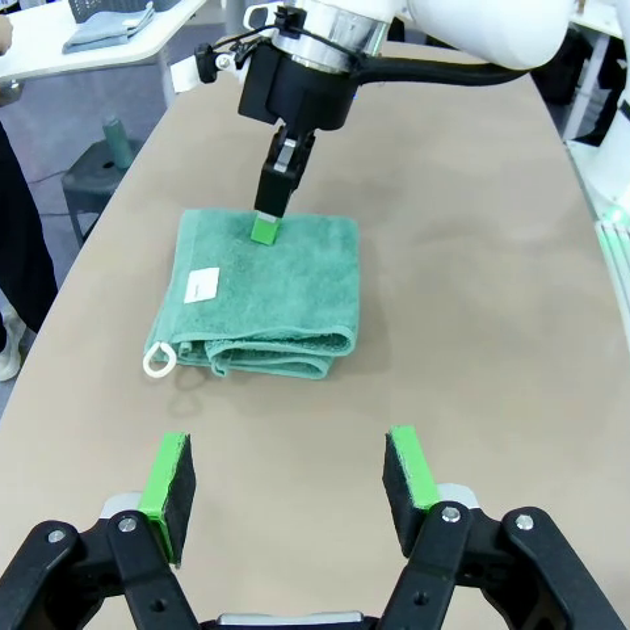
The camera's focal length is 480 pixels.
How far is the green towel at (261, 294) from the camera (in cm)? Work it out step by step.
Physical size ≈ 17.4 cm
Endpoints: (167, 290), (359, 300)
Size in the image = sqrt((359 - 167)^2 + (300 - 290)^2) = 192 px
Depth = focal length * physical size / size in the image = 480 * 17.4 / 192 = 43.5 cm
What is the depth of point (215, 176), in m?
0.556
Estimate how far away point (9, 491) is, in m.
0.345
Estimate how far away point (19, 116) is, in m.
2.446
